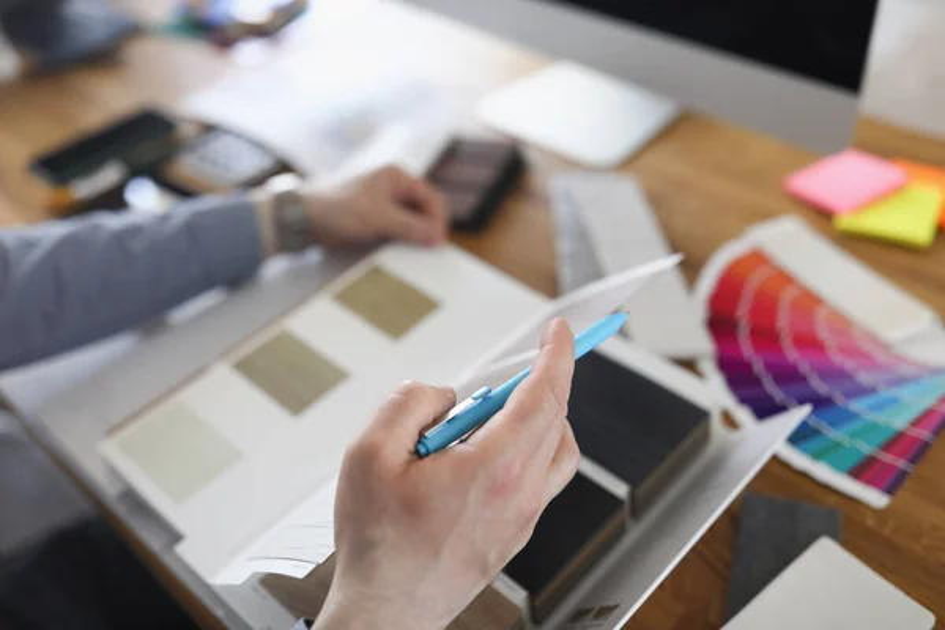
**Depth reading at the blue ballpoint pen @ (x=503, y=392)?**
65.0 centimetres

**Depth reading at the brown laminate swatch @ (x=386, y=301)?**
86.4 centimetres

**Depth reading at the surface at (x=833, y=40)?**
84.7 centimetres

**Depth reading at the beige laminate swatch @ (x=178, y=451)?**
78.2 centimetres

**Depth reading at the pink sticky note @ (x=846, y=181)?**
96.2 centimetres

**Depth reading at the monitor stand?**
108.1 centimetres

